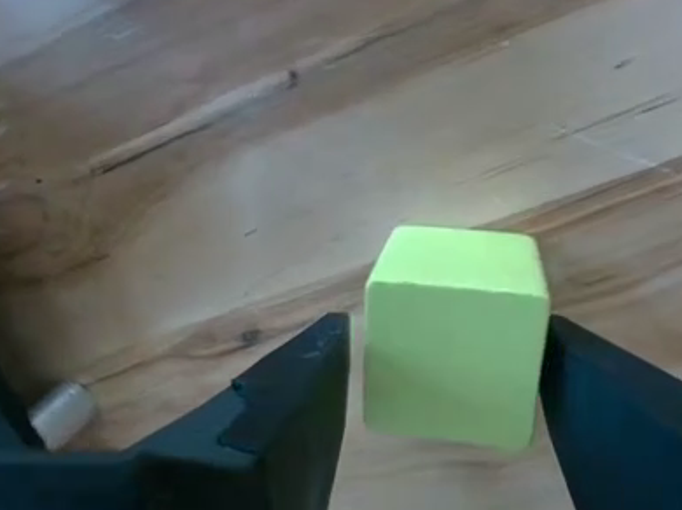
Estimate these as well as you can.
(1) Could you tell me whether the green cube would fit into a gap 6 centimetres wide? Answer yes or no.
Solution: Yes.
